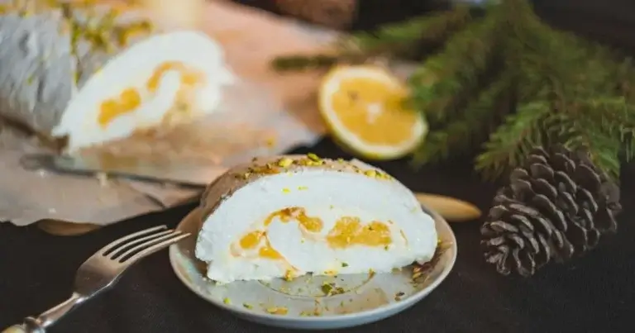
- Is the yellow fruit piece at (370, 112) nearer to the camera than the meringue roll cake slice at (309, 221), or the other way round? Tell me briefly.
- Going with the meringue roll cake slice.
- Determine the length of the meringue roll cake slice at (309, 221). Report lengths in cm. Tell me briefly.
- I'd say 11.3 cm.
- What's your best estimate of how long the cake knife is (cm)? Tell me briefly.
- around 26.9 cm
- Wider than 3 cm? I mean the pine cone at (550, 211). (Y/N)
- Y.
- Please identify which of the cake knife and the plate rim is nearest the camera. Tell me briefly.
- The plate rim is closer.
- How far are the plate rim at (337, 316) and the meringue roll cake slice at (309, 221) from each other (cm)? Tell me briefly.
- That's roughly 5.8 cm.
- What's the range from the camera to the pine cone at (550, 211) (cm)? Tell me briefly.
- Roughly 54.6 cm from the viewpoint.
